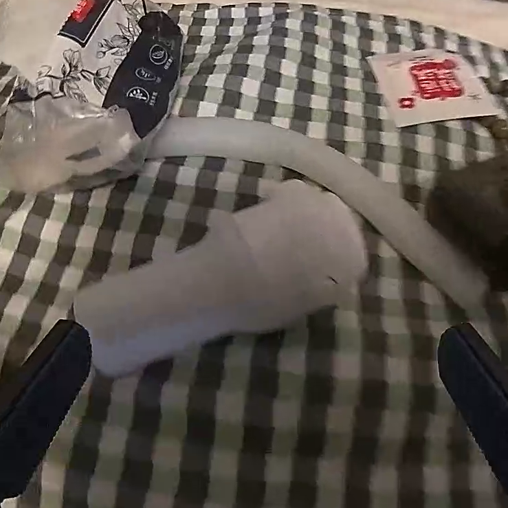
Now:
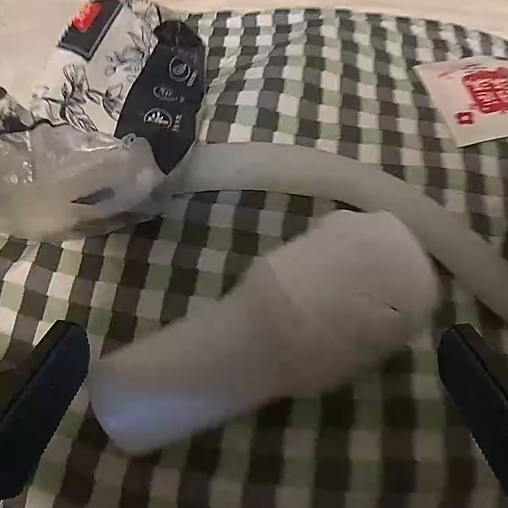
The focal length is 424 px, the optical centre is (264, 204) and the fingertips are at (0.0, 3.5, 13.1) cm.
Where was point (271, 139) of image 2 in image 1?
[233, 115]
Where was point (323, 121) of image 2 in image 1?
[279, 101]
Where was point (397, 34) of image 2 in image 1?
[356, 27]
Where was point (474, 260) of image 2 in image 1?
[402, 224]
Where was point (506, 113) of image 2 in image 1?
[446, 99]
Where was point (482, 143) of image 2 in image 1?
[420, 124]
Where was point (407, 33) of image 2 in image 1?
[365, 27]
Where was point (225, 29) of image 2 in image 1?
[203, 20]
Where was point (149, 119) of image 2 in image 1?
[131, 95]
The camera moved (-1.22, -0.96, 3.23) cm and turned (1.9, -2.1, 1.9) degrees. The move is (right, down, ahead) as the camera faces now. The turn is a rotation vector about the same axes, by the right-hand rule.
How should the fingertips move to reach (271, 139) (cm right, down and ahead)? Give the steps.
Same point in image 1: (233, 115)
Lens distortion: small
With the camera's turn undone = (233, 115) rotated by (-1.9, 2.1, -1.9) degrees = (246, 131)
Shift in x = 246 - 271 = -25 px
Pixels from centre = 246 - 264 = -18 px
Depth = (focal length · move right - pixels from centre · move ahead) / shift = (424 · (-1.22) - (-18) · 3.23) / (-25) = (-517.28 - (-58.14)) / (-25) = -459.14 / (-25) = 18.4 cm
Right of the camera = (x - centre x) · depth / focal length = (271 - 264) · 18.4 / 424 = 0.3 cm
Down from the camera = (y - centre y) · depth / focal length = (139 - 204) · 18.4 / 424 = -2.8 cm
Offset = (right, down, depth) - fingertips = (0.3, -2.8, 18.4) - (0.0, 3.5, 13.1) = (0.3, -6.3, 5.3) cm
Is that point where the fingertips would close? no
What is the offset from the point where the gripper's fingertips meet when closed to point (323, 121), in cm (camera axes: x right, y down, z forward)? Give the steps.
Same point in image 1: (279, 101)
Lens distortion: small
With the camera's turn undone = (279, 101) rotated by (-1.9, 2.1, -1.9) degrees = (291, 115)
Shift in x = 291 - 323 = -32 px
Pixels from centre = 291 - 264 = 27 px
Depth = (focal length · move right - pixels from centre · move ahead) / shift = (424 · (-1.22) - 27 · 3.23) / (-32) = (-517.28 - 87.21) / (-32) = -604.49 / (-32) = 18.9 cm
Right of the camera = (x - centre x) · depth / focal length = (323 - 264) · 18.9 / 424 = 2.6 cm
Down from the camera = (y - centre y) · depth / focal length = (121 - 204) · 18.9 / 424 = -3.7 cm
Offset = (right, down, depth) - fingertips = (2.6, -3.7, 18.9) - (0.0, 3.5, 13.1) = (2.6, -7.2, 5.8) cm
Is that point where the fingertips would close? no
